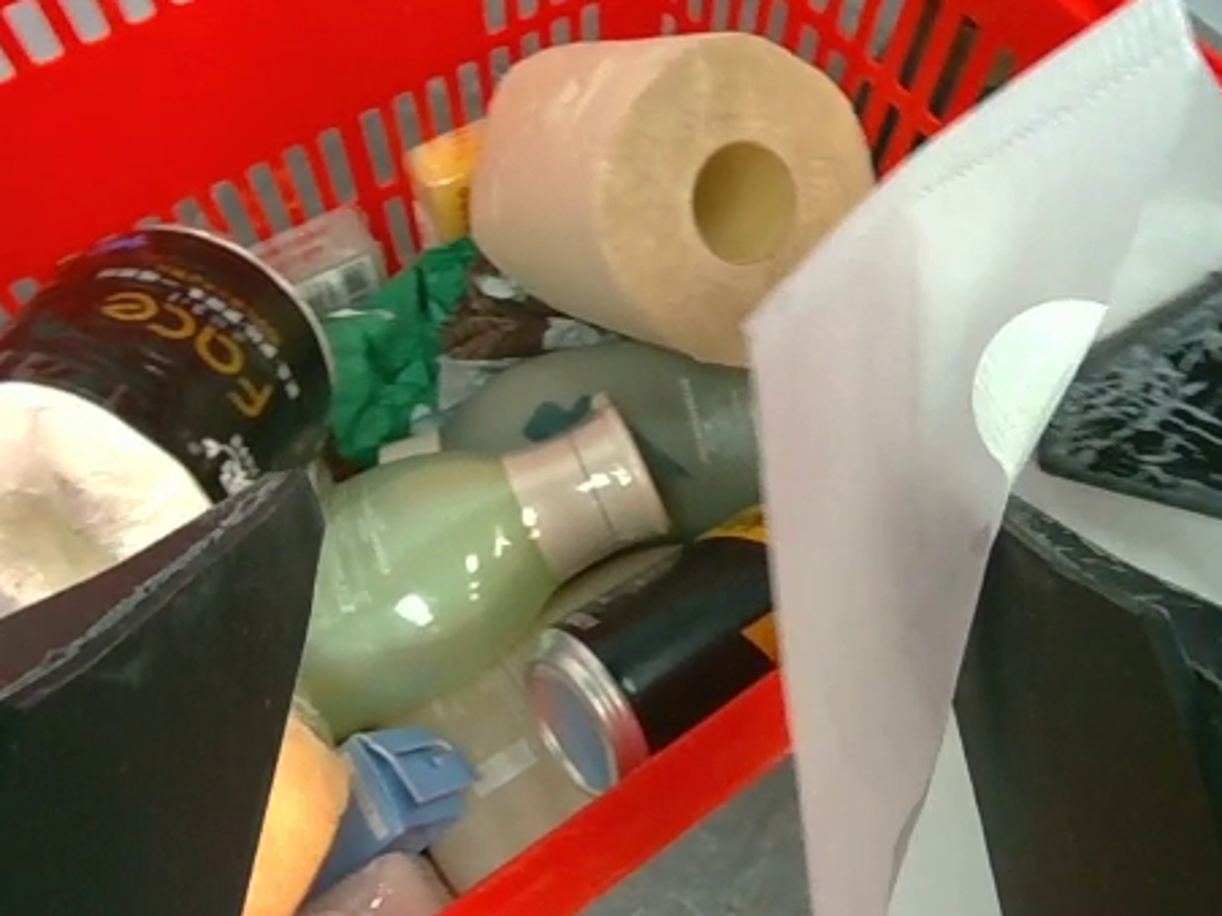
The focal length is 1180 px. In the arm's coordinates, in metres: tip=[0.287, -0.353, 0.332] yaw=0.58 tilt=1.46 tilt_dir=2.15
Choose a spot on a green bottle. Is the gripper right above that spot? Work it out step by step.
Green bottle: pixel (461, 529)
Where the gripper would land: (628, 898)
Gap right in the picture ~ -0.053 m
Gap up in the picture ~ 0.093 m
Picture right, in the arm's axes = (cos(yaw), sin(yaw)) = (cos(0.58), sin(0.58)) = (0.836, 0.548)
Picture up, in the arm's axes = (-sin(yaw), cos(yaw)) = (-0.548, 0.836)
Move = gap right * picture right + gap up * picture up = -0.053 * (0.836, 0.548) + 0.093 * (-0.548, 0.836) = (-0.095, 0.049) m
New position = tip + move = (0.287, -0.353) + (-0.095, 0.049) = (0.192, -0.304) m
Distance to move = sqrt((-0.095)**2 + 0.049**2) = 0.107 m
Lined up (within 0.02 m)? 0.107 >= 0.02, so no
